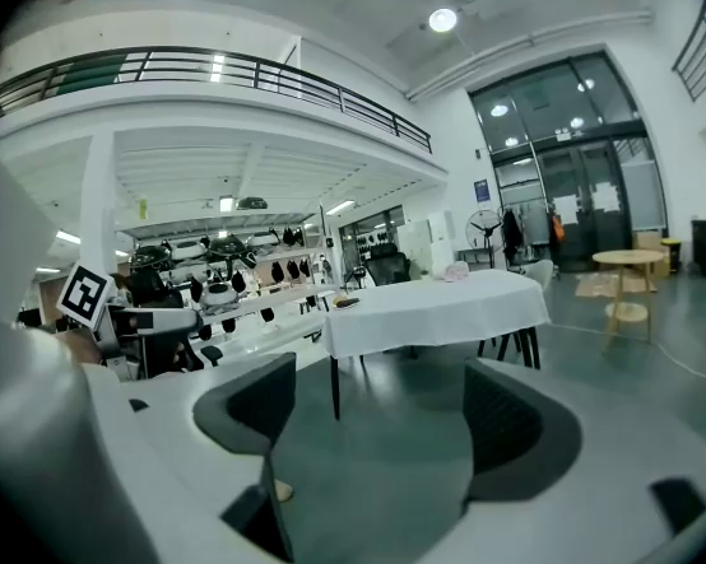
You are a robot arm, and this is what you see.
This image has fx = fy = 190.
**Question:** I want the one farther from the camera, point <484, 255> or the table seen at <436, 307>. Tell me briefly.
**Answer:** point <484, 255>

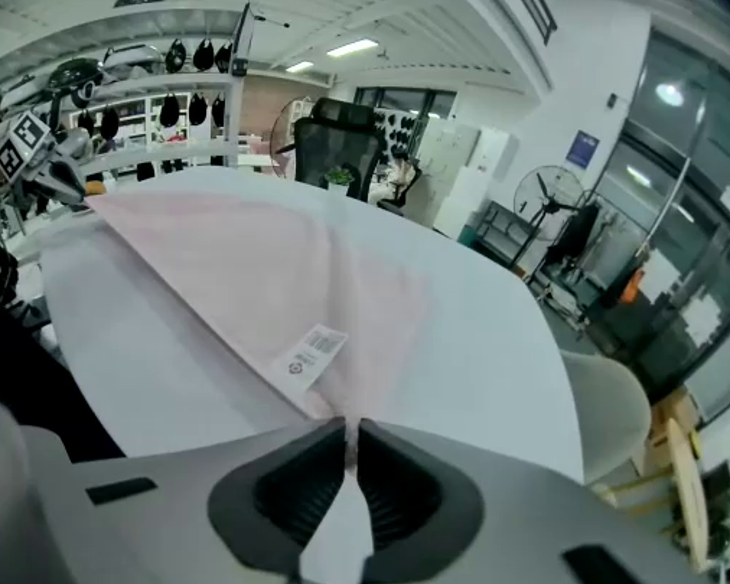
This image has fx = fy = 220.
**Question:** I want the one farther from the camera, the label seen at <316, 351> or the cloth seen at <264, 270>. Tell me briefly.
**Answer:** the cloth

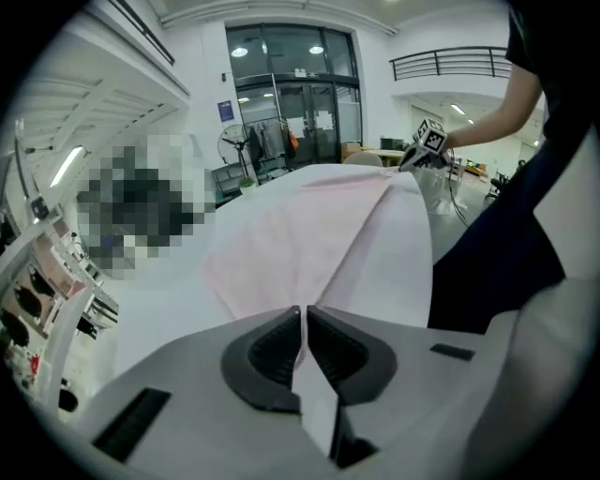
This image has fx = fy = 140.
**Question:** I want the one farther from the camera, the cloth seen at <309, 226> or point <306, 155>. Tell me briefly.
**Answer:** point <306, 155>

